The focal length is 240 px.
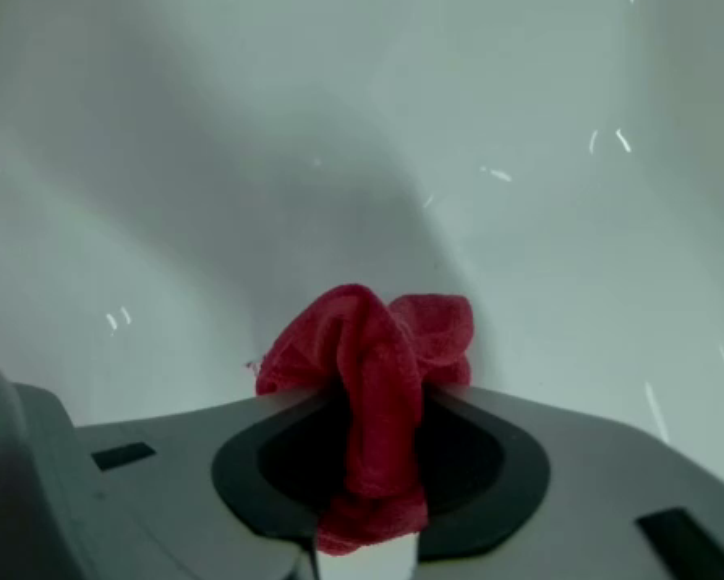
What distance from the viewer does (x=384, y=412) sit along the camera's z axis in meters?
0.088

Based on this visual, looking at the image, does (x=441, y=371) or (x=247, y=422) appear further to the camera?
(x=441, y=371)

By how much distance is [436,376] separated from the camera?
0.324ft

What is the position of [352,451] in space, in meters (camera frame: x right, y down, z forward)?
(-0.006, 0.069, 0.097)

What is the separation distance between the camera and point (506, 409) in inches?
2.56

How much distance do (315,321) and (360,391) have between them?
34 mm

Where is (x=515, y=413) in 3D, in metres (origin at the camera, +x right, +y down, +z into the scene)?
(0.044, 0.038, 0.061)

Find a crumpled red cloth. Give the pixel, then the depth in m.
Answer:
(363, 347), 0.093 m

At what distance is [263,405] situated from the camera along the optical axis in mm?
77

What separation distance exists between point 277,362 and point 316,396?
29 mm

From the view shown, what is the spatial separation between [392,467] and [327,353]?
5.4cm

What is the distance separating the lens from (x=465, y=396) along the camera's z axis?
81 mm

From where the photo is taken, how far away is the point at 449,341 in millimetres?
102

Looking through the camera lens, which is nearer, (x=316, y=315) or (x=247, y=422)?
(x=247, y=422)

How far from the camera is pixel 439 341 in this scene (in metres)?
0.102

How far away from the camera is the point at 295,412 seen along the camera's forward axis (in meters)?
0.077
